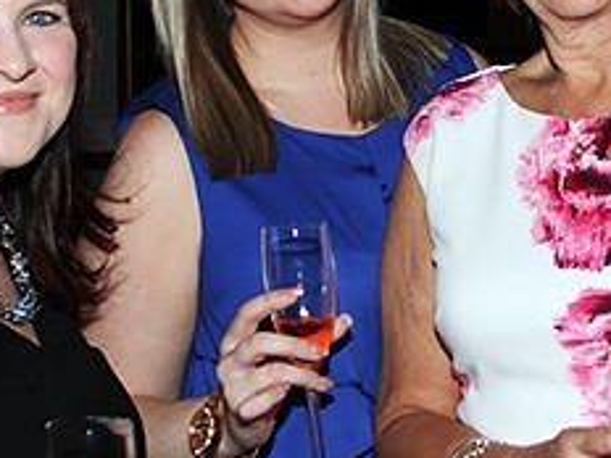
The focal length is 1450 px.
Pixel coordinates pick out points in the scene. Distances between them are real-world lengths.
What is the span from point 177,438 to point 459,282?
0.58 metres

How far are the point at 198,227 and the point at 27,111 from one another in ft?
1.87

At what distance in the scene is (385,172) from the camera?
270 cm

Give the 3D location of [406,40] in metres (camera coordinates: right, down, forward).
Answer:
(0.20, -0.38, 2.95)

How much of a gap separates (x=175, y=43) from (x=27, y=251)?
620 millimetres

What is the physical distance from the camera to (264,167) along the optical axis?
265 centimetres

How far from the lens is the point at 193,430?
2.49 metres

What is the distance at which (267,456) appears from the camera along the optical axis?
8.50 feet

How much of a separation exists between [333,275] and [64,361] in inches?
17.5

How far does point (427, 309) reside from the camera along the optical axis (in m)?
2.38

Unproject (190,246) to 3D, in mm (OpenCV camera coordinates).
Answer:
(-199, 30, 2623)

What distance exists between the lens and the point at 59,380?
6.95 feet

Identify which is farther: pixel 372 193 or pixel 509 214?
pixel 372 193

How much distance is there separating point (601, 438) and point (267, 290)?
770 millimetres

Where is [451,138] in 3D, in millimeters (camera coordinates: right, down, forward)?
(241, -151, 2401)

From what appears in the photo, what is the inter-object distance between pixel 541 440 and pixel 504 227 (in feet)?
1.10

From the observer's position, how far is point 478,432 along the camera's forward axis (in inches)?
87.7

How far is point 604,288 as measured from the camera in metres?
2.13

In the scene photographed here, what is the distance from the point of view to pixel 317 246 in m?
2.34
